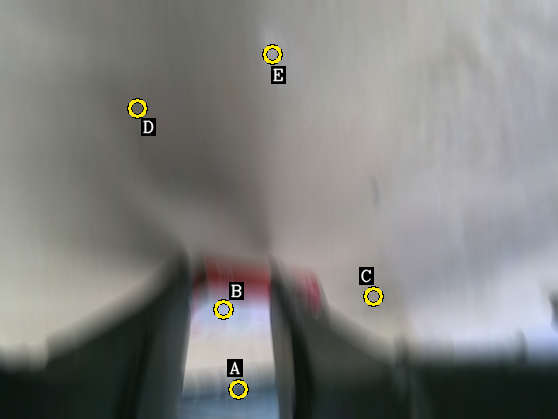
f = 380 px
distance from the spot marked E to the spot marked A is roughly 0.373 meters
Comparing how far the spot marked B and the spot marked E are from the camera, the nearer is the spot marked E.
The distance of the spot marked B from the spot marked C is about 0.112 meters.
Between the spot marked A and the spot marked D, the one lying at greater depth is the spot marked A.
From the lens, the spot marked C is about 0.234 meters away.
